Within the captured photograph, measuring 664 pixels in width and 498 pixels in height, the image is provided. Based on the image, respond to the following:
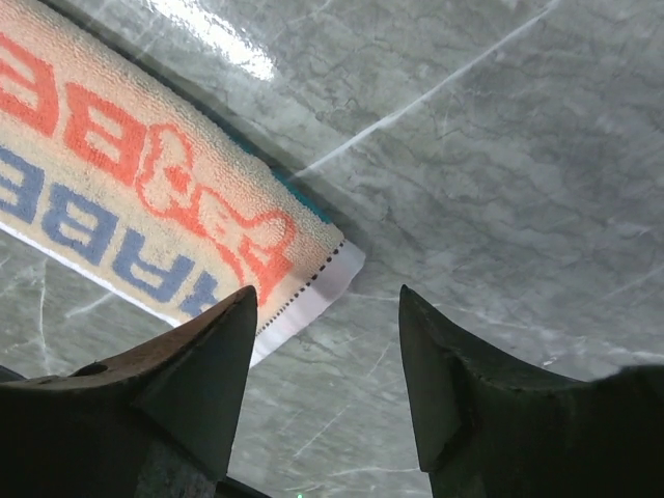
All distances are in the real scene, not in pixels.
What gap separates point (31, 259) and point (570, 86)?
0.958 feet

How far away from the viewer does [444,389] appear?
8.0 centimetres

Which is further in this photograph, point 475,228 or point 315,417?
point 315,417

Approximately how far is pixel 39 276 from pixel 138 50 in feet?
0.553

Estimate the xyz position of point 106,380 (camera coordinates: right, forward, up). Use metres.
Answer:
(-0.039, 0.068, -0.022)

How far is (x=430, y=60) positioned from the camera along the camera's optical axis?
0.145 metres

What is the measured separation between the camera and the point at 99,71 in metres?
0.157

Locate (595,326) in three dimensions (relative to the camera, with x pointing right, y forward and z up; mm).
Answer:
(125, 197, -39)

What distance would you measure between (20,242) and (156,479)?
22.7 cm

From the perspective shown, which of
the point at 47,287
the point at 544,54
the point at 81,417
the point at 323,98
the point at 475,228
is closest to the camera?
the point at 81,417

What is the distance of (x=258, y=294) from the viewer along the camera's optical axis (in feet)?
0.648

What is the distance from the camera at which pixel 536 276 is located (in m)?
0.187

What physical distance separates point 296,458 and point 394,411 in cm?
10.7

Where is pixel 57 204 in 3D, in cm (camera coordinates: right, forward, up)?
(-14.5, 20.7, 2.1)

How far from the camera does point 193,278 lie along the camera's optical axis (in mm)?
216

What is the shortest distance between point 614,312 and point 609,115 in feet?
0.318

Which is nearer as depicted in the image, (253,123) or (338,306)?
(253,123)

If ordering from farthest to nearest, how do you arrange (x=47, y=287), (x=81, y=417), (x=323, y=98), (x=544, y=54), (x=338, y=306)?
(x=47, y=287)
(x=338, y=306)
(x=323, y=98)
(x=544, y=54)
(x=81, y=417)

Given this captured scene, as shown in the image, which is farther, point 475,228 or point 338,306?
point 338,306

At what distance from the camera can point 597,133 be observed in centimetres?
14.9

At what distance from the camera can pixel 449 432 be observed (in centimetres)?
7.7

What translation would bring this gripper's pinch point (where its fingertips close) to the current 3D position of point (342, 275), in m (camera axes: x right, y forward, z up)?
(0.006, 0.030, 0.006)

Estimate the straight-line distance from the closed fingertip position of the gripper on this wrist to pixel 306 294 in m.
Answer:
0.040

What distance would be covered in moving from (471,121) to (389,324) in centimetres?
11.3

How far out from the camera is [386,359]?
235mm

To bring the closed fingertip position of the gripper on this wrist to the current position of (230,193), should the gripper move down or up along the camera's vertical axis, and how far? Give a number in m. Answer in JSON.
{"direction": "up", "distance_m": 0.041}

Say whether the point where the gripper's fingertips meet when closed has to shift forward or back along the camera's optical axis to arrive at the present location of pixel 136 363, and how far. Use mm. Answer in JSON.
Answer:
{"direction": "back", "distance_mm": 69}
